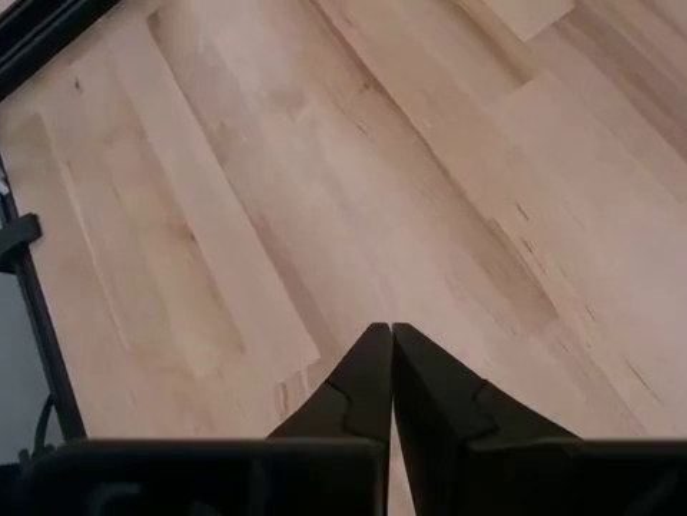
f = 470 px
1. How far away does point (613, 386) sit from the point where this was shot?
25.4 centimetres
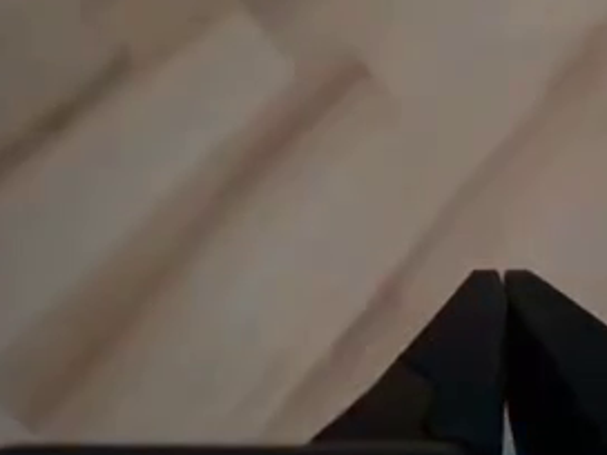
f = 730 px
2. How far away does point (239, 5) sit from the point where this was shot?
33.2 centimetres
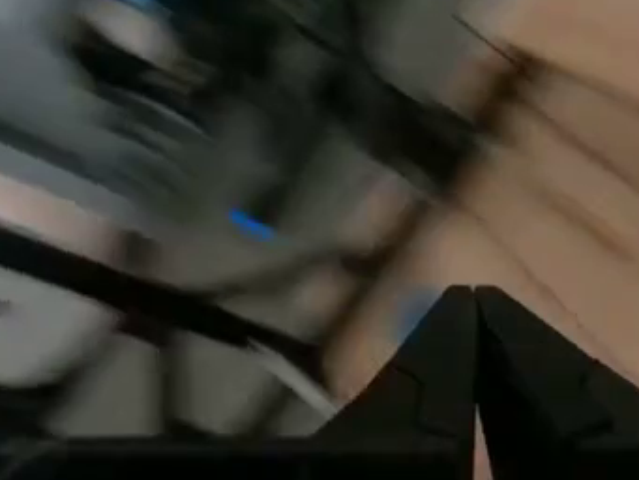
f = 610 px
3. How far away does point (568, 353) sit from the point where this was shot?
7.4 centimetres
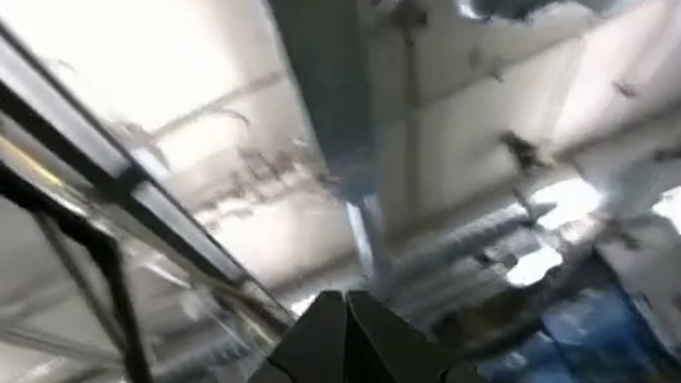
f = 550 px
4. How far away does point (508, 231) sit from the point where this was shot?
535.9 centimetres
